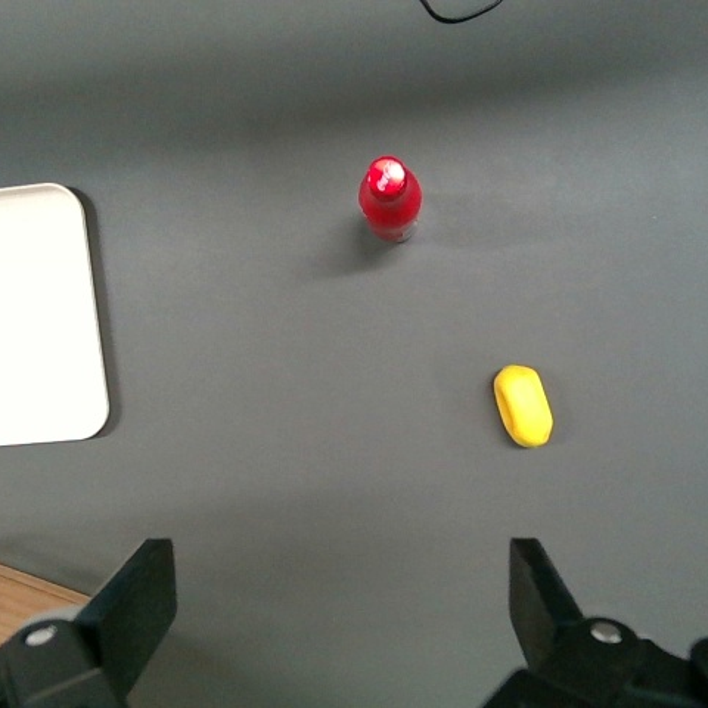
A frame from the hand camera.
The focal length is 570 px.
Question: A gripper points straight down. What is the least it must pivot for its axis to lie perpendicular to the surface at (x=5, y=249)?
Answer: 0 deg

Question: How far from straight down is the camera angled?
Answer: 6 deg

